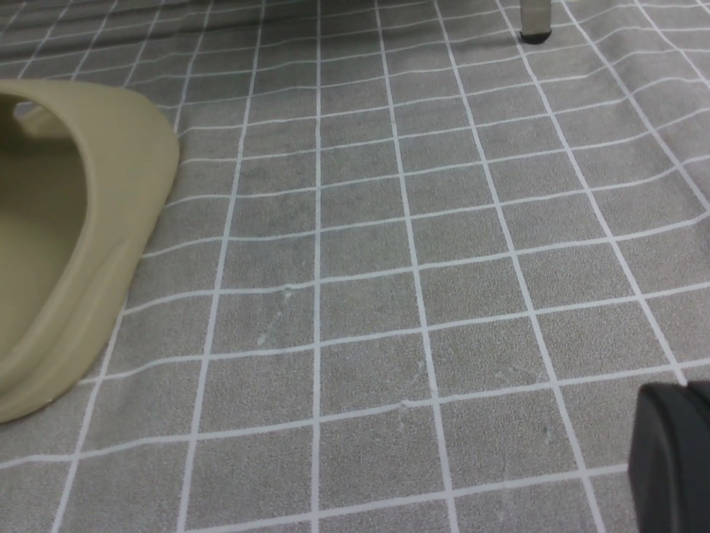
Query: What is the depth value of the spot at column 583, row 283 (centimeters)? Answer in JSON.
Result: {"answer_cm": 29.8}
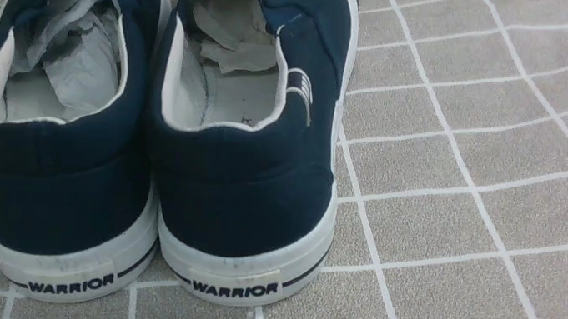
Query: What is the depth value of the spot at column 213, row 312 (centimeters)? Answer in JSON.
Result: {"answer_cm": 28.0}
